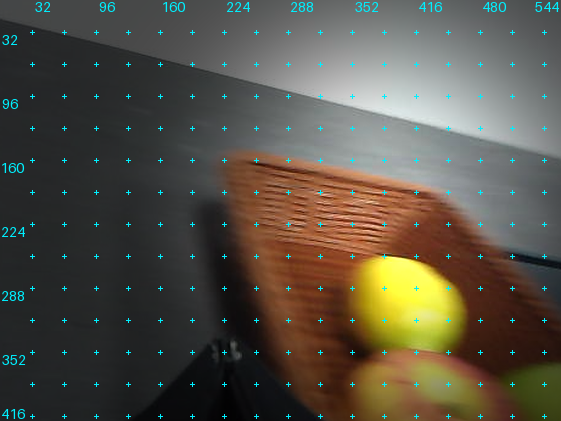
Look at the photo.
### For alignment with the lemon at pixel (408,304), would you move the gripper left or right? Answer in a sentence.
From the hand's current position, the lemon at pixel (408,304) is to the right.

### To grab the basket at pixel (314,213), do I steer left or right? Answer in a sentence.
With the gripper as reference, the basket at pixel (314,213) sits to the right.

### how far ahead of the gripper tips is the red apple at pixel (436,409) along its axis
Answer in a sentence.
Along where the gripper points, the separation between its tips and the red apple at pixel (436,409) is 68 mm.

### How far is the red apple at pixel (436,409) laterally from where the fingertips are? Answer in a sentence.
The horizontal offset in the image from the tool tip to the red apple at pixel (436,409) is 83 mm to the right.

